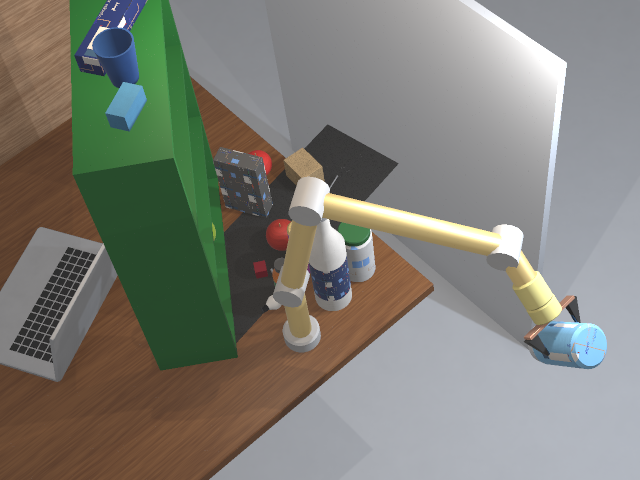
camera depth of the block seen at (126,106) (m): 1.82
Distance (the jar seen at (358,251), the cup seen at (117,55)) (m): 0.70
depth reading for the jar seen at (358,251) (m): 2.30
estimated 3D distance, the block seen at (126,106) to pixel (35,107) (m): 0.89
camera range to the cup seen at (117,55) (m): 1.81
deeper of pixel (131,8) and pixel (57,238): pixel (57,238)
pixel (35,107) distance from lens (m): 2.63
